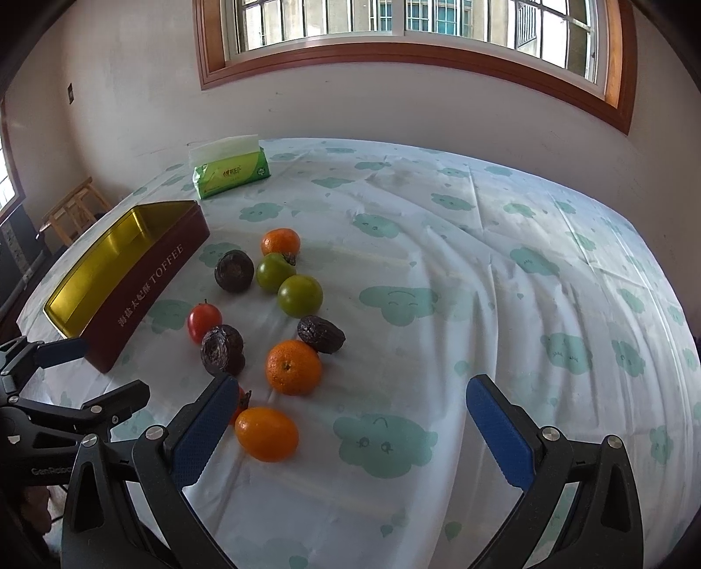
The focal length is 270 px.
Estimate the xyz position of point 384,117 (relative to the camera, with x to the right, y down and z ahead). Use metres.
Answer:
(0.100, -0.550, 0.690)

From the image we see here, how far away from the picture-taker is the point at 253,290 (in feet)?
0.816

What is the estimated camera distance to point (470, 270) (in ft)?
0.847

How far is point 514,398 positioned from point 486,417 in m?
0.113

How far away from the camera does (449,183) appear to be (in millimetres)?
405

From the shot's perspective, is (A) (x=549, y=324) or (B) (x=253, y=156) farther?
(B) (x=253, y=156)

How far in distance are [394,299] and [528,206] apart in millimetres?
329

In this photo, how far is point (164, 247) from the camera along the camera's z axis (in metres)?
0.245

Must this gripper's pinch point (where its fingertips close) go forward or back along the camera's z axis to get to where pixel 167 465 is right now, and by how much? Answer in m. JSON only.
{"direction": "back", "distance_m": 0.077}

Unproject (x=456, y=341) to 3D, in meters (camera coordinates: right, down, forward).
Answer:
(0.084, 0.036, 0.203)

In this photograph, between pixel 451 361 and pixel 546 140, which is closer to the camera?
pixel 451 361

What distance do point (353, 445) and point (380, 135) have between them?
846mm

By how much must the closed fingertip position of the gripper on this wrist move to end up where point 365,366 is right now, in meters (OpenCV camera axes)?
(0.009, 0.015, 0.065)

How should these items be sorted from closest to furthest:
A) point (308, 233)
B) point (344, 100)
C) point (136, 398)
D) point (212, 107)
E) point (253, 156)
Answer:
point (136, 398) → point (308, 233) → point (253, 156) → point (344, 100) → point (212, 107)

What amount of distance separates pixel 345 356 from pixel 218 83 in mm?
1136

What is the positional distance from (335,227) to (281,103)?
0.762 m

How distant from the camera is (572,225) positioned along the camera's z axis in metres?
0.337

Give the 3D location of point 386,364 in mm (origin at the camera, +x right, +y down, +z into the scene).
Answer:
(25, 50, 194)

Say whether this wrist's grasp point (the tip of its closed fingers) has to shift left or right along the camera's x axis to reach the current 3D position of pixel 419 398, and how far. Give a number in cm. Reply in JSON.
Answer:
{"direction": "right", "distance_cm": 4.6}

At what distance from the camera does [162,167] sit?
1.111m

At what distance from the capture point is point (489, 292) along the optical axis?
0.777 feet

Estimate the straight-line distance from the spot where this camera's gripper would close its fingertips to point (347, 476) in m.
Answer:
0.076

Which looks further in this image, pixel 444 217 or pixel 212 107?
pixel 212 107

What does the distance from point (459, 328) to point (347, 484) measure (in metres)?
0.148

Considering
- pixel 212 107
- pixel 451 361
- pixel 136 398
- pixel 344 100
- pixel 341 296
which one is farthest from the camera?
pixel 212 107

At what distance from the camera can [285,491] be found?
0.433ft

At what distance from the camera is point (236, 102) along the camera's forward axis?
76.7cm
